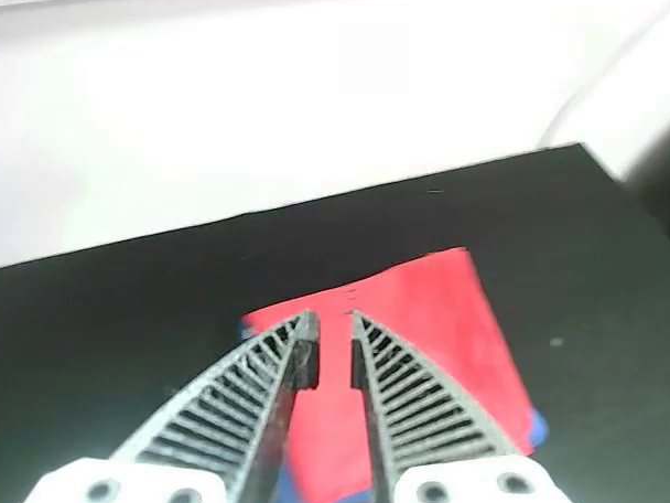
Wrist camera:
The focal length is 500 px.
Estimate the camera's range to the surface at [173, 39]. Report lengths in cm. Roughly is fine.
That's 39 centimeters.
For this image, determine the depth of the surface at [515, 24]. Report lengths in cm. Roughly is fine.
Roughly 47 centimeters.
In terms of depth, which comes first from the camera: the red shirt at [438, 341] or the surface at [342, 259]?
That's the red shirt at [438, 341].
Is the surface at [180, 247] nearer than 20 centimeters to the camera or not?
No.
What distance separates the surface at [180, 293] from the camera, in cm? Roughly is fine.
Somewhere near 48 centimeters.
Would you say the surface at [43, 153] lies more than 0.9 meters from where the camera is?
No.
